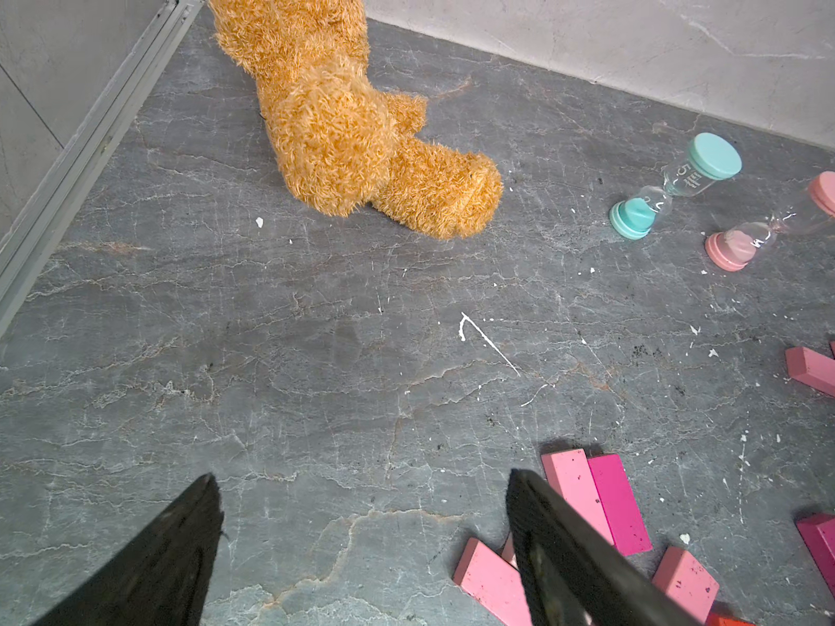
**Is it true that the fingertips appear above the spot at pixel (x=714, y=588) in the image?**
yes

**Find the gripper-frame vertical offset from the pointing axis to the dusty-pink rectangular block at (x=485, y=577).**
down by 6.6 inches

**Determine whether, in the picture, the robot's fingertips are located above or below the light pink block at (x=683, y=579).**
above

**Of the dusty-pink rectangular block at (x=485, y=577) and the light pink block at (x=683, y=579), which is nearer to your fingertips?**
dusty-pink rectangular block

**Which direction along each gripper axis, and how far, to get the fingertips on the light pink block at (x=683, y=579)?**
right by 8.6 inches, then down by 7.2 inches, then forward by 2.8 inches

